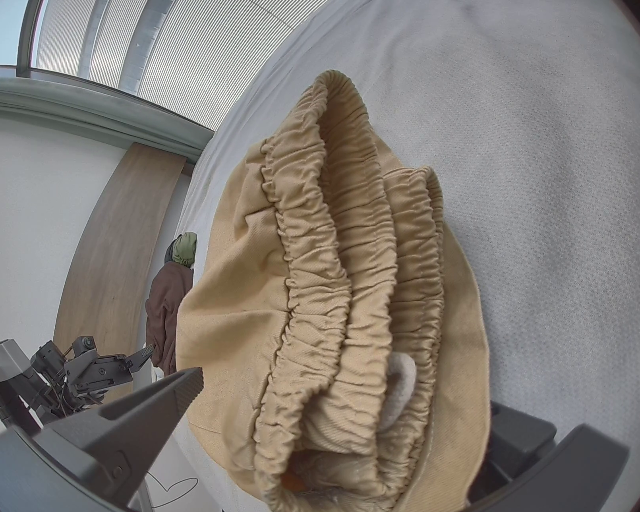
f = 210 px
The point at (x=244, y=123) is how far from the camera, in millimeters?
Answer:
456mm
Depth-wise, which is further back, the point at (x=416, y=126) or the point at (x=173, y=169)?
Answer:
the point at (x=173, y=169)
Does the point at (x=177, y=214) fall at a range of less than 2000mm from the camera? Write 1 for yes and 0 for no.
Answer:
1
